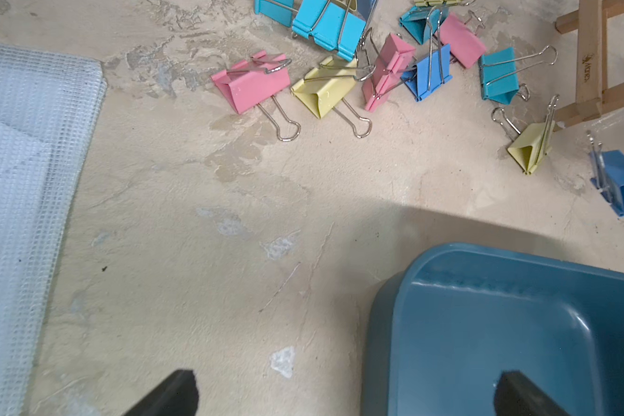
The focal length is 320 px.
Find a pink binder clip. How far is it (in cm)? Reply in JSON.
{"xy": [466, 46], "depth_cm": 31.6}
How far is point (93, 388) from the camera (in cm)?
16.8
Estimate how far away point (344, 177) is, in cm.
25.1
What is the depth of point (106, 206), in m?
0.193
